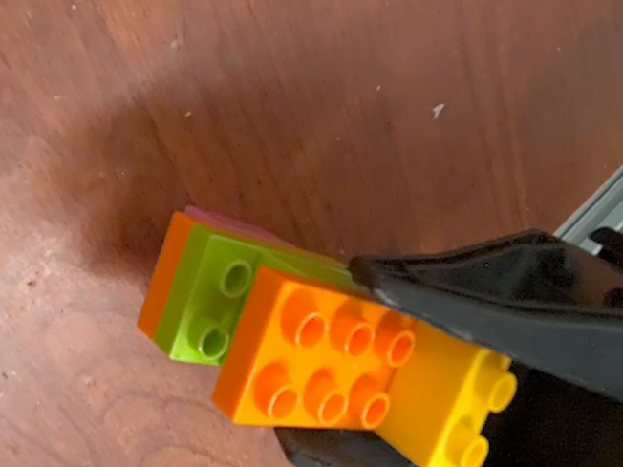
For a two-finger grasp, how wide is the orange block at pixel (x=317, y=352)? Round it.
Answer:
3 centimetres.
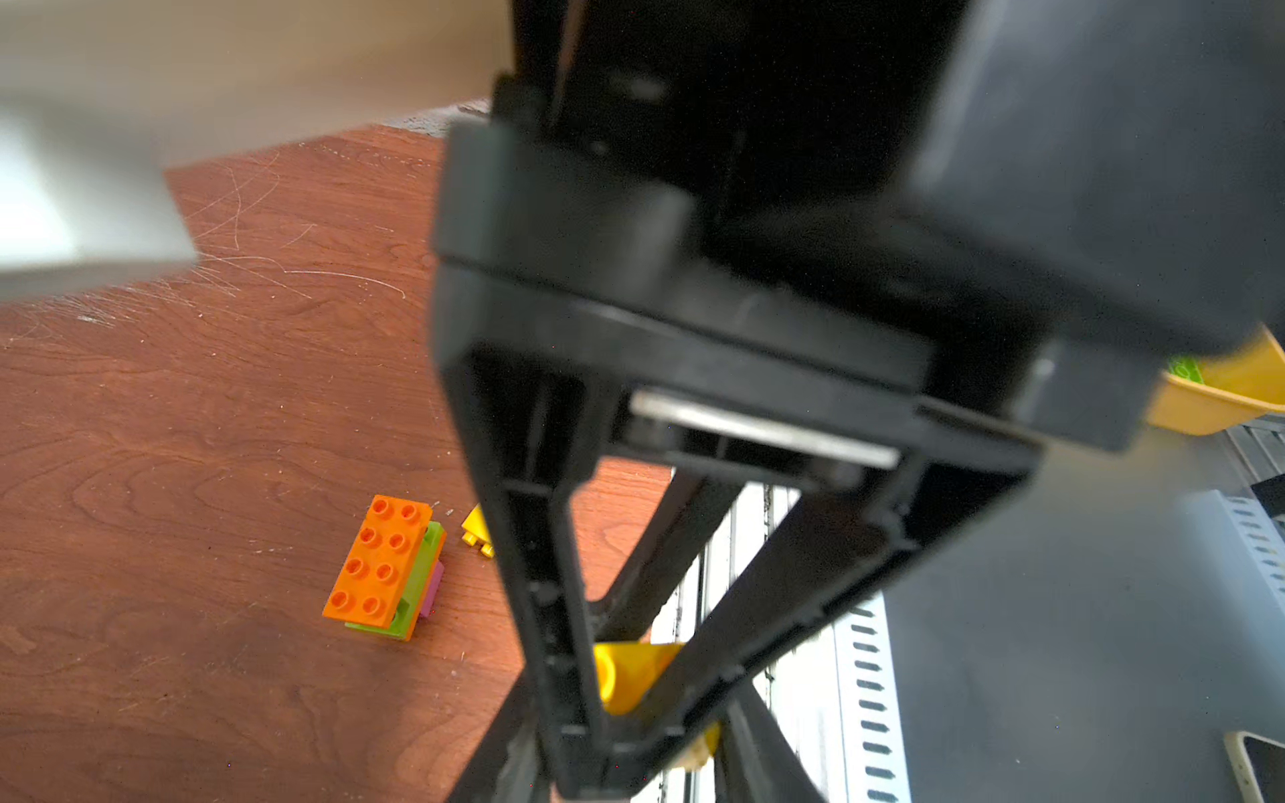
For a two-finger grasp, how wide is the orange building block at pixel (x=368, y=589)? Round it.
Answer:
3 centimetres.
